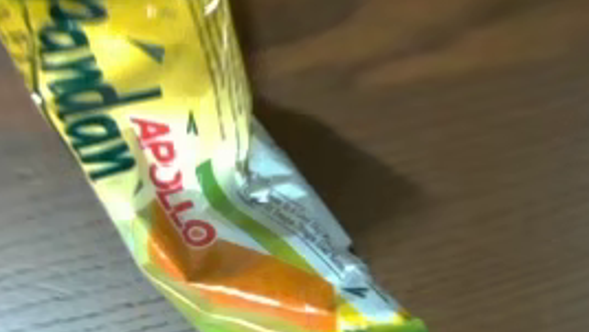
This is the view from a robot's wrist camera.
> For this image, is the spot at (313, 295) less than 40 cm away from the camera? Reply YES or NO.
YES
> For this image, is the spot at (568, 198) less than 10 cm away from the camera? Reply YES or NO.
NO
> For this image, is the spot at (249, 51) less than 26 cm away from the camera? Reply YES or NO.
YES
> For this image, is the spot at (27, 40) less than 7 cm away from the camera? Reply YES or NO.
NO
